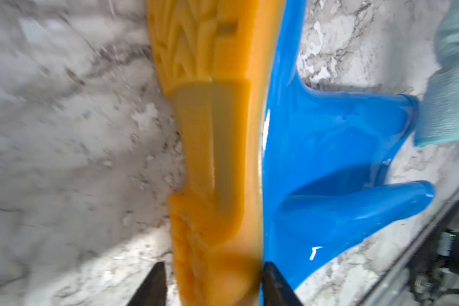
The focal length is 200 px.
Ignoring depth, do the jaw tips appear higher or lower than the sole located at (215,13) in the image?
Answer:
lower
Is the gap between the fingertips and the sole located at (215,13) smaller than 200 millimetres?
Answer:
yes
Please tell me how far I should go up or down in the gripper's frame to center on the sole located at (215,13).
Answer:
up: 97 millimetres
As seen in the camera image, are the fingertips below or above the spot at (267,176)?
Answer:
below
